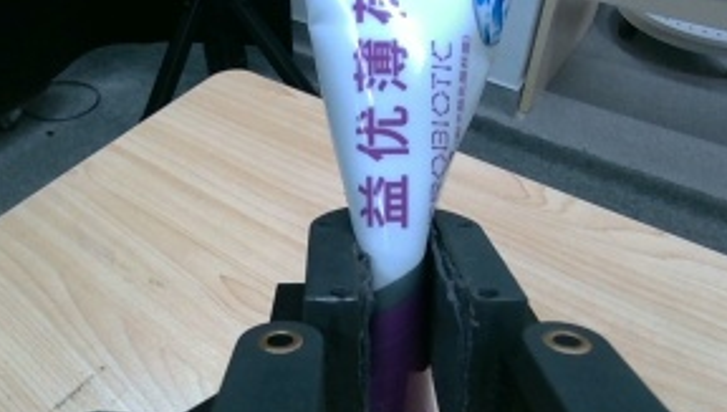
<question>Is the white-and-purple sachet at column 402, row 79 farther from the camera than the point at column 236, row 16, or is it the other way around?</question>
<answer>point at column 236, row 16</answer>
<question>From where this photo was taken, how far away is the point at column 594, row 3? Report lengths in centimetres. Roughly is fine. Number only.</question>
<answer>169</answer>
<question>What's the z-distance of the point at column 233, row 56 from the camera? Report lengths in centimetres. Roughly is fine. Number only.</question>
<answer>143</answer>
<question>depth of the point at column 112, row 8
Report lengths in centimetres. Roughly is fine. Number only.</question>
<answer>148</answer>
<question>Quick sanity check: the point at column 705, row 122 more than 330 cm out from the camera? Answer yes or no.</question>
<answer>No</answer>
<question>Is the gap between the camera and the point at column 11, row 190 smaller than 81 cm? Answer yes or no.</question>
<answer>No</answer>
